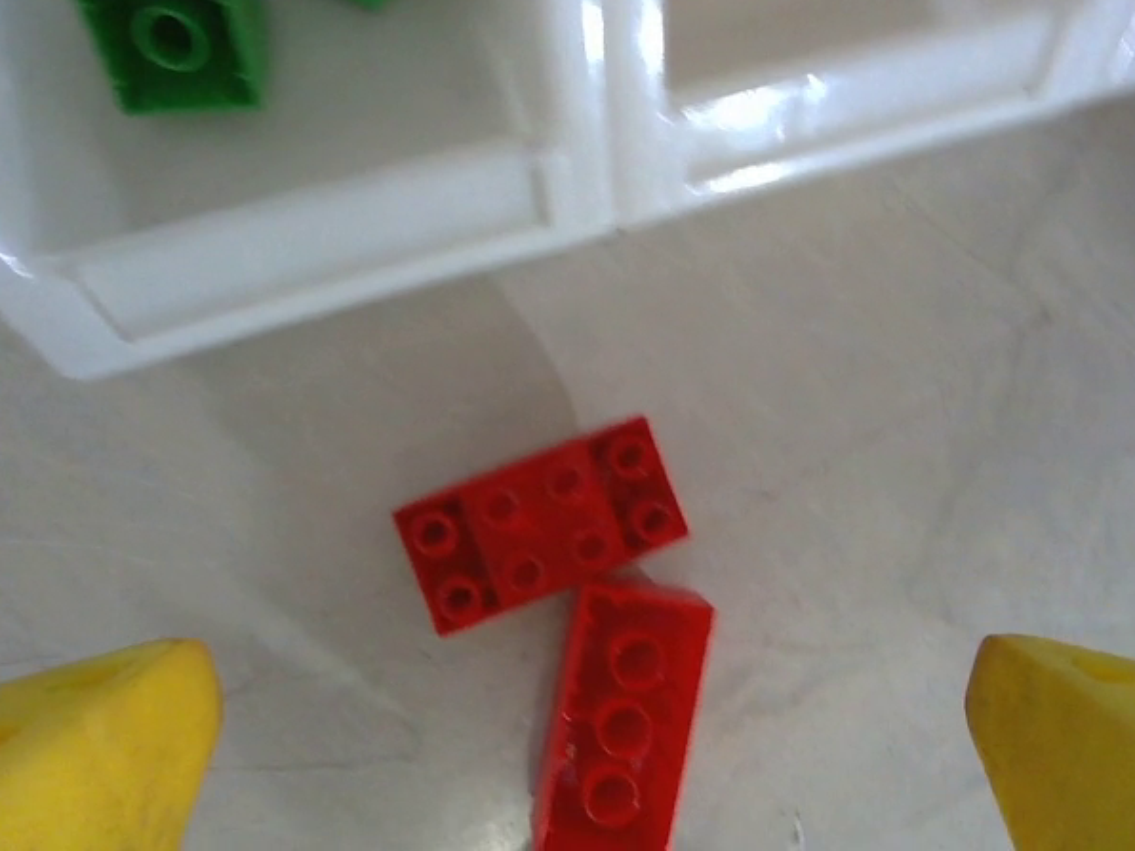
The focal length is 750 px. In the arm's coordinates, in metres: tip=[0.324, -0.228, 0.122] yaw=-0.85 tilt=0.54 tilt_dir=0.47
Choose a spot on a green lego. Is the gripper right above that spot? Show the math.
Green lego: pixel (168, 29)
Where the gripper would land: (538, 575)
Offset right in the picture ≈ -0.082 m
Offset up in the picture ≈ 0.124 m
Picture right, in the arm's axes = (cos(yaw), sin(yaw)) = (cos(-0.85), sin(-0.85)) = (0.660, -0.751)
Picture up, in the arm's axes = (-sin(yaw), cos(yaw)) = (0.751, 0.660)
Move = offset right · picture right + offset up · picture up = -0.082 · (0.660, -0.751) + 0.124 · (0.751, 0.660) = (0.039, 0.143) m
New position = tip + move = (0.324, -0.228) + (0.039, 0.143) = (0.363, -0.085) m
Distance to move = √(0.039² + 0.143²) = 0.148 m
Lined up (within 0.02 m)? 0.148 ≥ 0.02, so no
